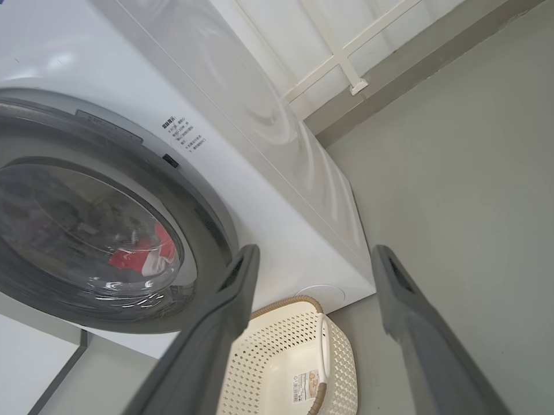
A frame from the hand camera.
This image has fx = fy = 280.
(1) Please verify whether the lens is less than 77 centimetres from the spot at pixel [366, 46]. Return JSON.
Solution: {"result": false}
(2) Please verify whether the lens is less than 51 centimetres from the spot at pixel [255, 27]. Return JSON.
Solution: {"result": false}
(3) Please verify whether the lens is less than 30 centimetres from the spot at pixel [364, 359]. Return JSON.
Solution: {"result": false}
